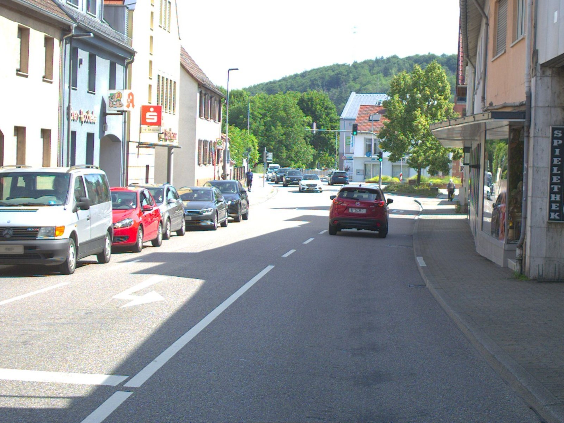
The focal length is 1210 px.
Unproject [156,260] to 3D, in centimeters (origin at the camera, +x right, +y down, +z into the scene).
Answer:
(-246, 96, 2371)

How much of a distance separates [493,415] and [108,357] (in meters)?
3.75

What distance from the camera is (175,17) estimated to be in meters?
49.3

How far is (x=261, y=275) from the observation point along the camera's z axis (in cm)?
2094

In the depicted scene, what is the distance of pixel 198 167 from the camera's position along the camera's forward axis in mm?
57716

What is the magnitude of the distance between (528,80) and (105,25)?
17.4m

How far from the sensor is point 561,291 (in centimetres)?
1833

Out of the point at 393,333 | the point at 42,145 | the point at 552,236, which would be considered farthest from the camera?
the point at 42,145

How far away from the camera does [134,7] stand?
45058 millimetres

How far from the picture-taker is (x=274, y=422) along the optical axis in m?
8.15

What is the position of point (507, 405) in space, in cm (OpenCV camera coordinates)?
(173, 148, 928)

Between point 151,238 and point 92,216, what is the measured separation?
22.3ft

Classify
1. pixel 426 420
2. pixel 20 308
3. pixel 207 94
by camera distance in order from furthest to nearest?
pixel 207 94
pixel 20 308
pixel 426 420

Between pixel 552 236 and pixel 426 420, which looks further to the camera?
pixel 552 236

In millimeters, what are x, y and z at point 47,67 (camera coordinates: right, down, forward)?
(-6539, -3983, 33628)

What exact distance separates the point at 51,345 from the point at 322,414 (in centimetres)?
366

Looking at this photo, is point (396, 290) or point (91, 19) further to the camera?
point (91, 19)

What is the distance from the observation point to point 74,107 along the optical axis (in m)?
36.3

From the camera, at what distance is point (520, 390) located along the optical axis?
32.6 ft

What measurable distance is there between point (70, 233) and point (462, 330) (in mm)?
8115

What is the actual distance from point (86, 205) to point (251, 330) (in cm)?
813

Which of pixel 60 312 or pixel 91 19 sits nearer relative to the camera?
pixel 60 312

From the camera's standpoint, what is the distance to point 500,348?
12034mm
